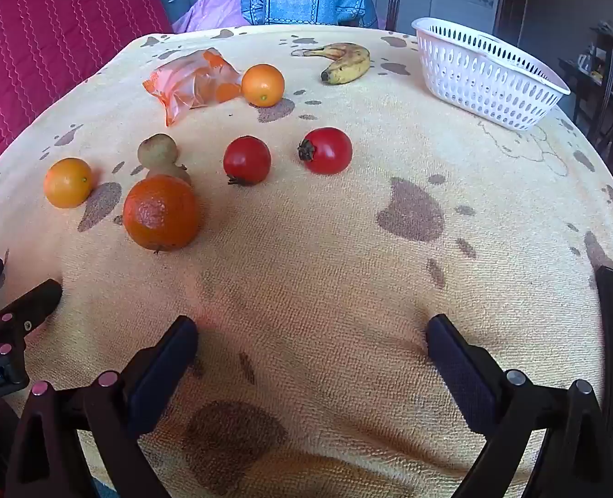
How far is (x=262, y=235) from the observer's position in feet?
0.466

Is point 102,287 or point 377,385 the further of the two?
point 102,287

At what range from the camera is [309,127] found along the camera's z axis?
20.0 cm

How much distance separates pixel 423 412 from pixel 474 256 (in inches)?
3.32

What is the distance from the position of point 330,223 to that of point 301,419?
95 millimetres

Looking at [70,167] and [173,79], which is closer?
[70,167]

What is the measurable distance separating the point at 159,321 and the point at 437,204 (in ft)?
0.530

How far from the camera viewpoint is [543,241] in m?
0.136

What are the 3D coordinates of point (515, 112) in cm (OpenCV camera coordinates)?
(18.7, -12.0, 17.8)

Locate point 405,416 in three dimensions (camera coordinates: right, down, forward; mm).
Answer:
(38, 65, 91)

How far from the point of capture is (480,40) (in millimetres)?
232

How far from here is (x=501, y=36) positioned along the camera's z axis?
224.5 cm

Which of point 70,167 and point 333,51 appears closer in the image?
point 70,167

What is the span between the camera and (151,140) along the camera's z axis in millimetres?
161

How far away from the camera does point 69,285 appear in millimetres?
124

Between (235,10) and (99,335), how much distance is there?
1379 mm

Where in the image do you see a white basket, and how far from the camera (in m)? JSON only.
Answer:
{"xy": [486, 72], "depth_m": 0.162}

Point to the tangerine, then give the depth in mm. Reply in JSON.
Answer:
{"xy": [160, 213], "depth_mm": 117}

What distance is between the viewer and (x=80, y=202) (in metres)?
0.156
